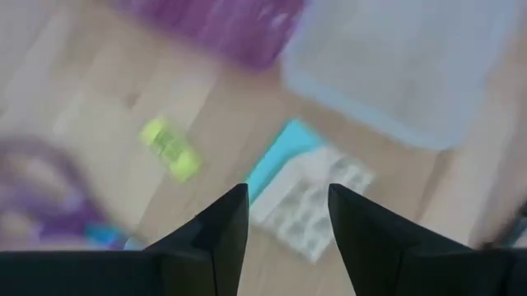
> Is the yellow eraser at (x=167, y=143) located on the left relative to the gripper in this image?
yes
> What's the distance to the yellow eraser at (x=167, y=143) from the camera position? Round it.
From the lens, the yellow eraser at (x=167, y=143) is about 20 cm away.
